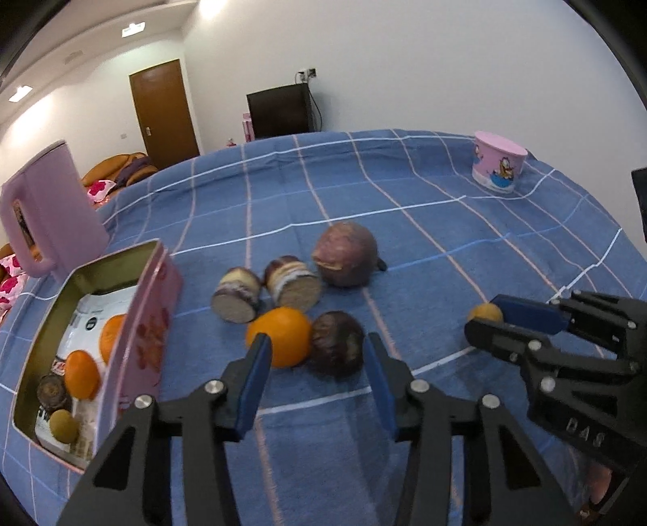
Question: Tell me how far into the scene the dark brown wrinkled fruit at (336, 342) sits, measured from the camera. Use centimetres. No need to be exact. Format: JSON
Answer: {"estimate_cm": 12}

Question: Quick one: depth of pixel (292, 333) (centimetres)? No need to be exact. Format: JSON
Answer: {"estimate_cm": 13}

Question: Does the gap between the lens and pixel (252, 335) exceed 20 cm? Format: JSON
Answer: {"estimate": false}

Question: Say whether pixel (275, 66) sits closer to the lens than pixel (390, 106) does. Format: JSON
Answer: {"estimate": false}

Question: Estimate depth: pixel (288, 212). Use centimetres. No need to be exact. Format: JSON
Answer: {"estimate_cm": 29}

Question: How far is it from pixel (288, 212) over to pixel (292, 333) (centimetres)? No need to be exact. Format: JSON
Answer: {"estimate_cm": 19}

